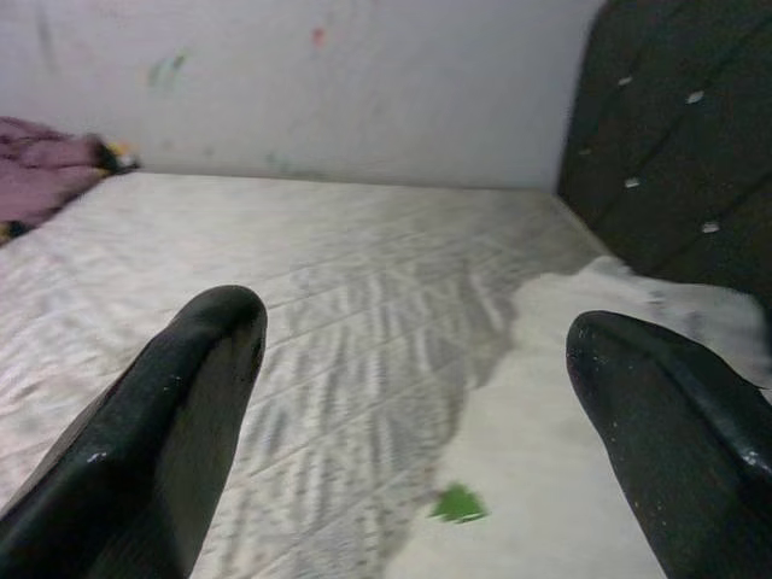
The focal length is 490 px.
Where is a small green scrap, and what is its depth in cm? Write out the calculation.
Pixel: (460, 506)
Opposite edges: (440, 499), (487, 513)
Apparent size = √((487 − 440)² + (513 − 499)²) = 49 px
Real size ≈ 4.2 cm
Distance from the camera = focal length × real size / apparent size = 490 × 4.2 / 49 = 42.0 cm
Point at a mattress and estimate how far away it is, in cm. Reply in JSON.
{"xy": [384, 284], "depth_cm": 95.0}
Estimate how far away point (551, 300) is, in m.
0.66
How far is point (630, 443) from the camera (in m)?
0.08
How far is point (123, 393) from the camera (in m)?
0.06
